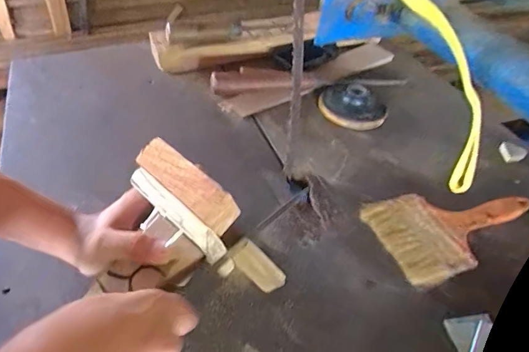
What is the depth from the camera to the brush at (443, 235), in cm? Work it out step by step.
Edges: (363, 205), (528, 209)
Actual span across the line of sight ~ 16.9 cm
Apparent span = sqrt((528 - 363)**2 + (209 - 205)**2) = 165 px
Focal length ~ 380 px
Depth = focal length * actual span / apparent span = 380 * 16.9 / 165 = 38.9 cm
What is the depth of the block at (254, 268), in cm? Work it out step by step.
Edges: (234, 244), (278, 288)
Actual span across the line of sight ~ 5.6 cm
Apparent span = sqrt((278 - 234)**2 + (288 - 244)**2) = 62 px
Depth = focal length * actual span / apparent span = 380 * 5.6 / 62 = 34.3 cm
